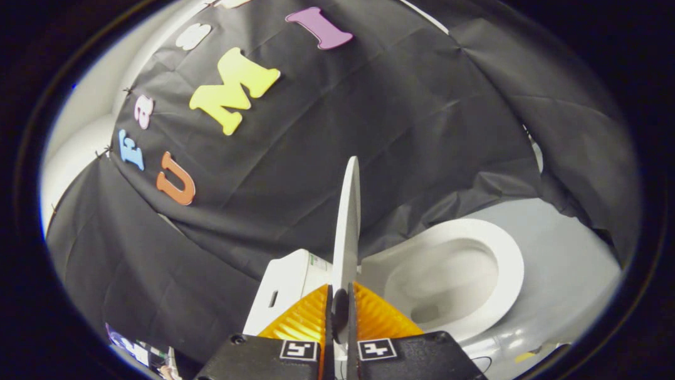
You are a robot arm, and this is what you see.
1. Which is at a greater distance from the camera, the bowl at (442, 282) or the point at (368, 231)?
The point at (368, 231), I'd say.
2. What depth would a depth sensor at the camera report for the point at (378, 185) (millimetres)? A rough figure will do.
The camera is 1030 mm from the point at (378, 185).
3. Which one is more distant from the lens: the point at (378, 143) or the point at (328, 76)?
The point at (378, 143) sits farther back.
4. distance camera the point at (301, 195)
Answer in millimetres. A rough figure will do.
1049 mm, roughly.
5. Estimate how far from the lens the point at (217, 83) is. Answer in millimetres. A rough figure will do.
I'd say 697 mm.
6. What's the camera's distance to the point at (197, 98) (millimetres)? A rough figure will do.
About 728 mm from the camera.
